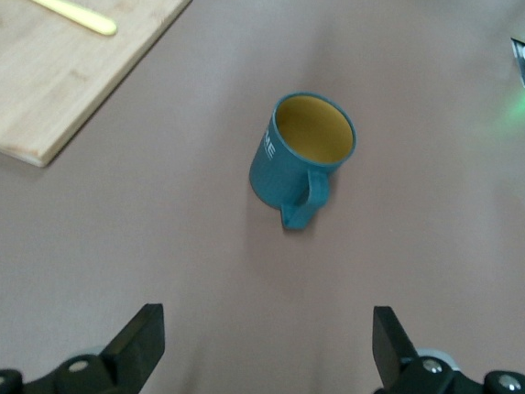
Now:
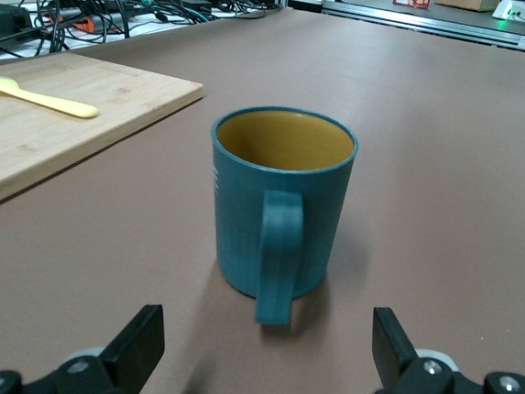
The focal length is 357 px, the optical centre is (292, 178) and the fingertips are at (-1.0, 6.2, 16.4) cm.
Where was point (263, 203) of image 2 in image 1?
[307, 180]
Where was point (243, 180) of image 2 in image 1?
[294, 163]
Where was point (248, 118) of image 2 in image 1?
[292, 101]
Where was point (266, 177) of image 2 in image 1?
[309, 165]
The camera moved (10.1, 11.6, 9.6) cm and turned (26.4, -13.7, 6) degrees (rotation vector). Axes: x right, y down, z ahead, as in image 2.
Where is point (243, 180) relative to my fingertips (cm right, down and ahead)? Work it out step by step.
In image 1: (294, 163)
Lens distortion: small
Corrected for the turn = (294, 163) rotated by (-26.4, 13.7, -6) degrees = (395, 335)
Shift in y = 335 - 180 = 155 px
Pixels from centre = 335 - 178 = 157 px
Depth = (focal length * move down - pixels from centre * move ahead) / shift = (357 * 11.6 - 157 * 9.6) / 155 = (4141.2 - 1507.2) / 155 = 2634 / 155 = 17.0 cm
Right of the camera = (x - centre x) * depth / focal length = (243 - 292) * 17.0 / 357 = -2.3 cm
Down from the camera = (y - centre y) * depth / focal length = (180 - 178) * 17.0 / 357 = 0.1 cm
Offset = (right, down, depth) - fingertips = (-2.3, 0.1, 17.0) - (-1.0, 6.2, 16.4) = (-1.3, -6.1, 0.6) cm
If I closed now, would that point be between the fingertips? no
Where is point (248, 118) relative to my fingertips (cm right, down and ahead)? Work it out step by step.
In image 1: (292, 101)
Lens distortion: small
Corrected for the turn = (292, 101) rotated by (-26.4, 13.7, -6) degrees = (381, 265)
Shift in y = 265 - 118 = 147 px
Pixels from centre = 265 - 178 = 87 px
Depth = (focal length * move down - pixels from centre * move ahead) / shift = (357 * 11.6 - 87 * 9.6) / 147 = (4141.2 - 835.2) / 147 = 3306 / 147 = 22.5 cm
Right of the camera = (x - centre x) * depth / focal length = (248 - 292) * 22.5 / 357 = -2.8 cm
Down from the camera = (y - centre y) * depth / focal length = (118 - 178) * 22.5 / 357 = -3.8 cm
Offset = (right, down, depth) - fingertips = (-2.8, -3.8, 22.5) - (-1.0, 6.2, 16.4) = (-1.8, -10.0, 6.1) cm
If I closed now, would that point be between the fingertips? no
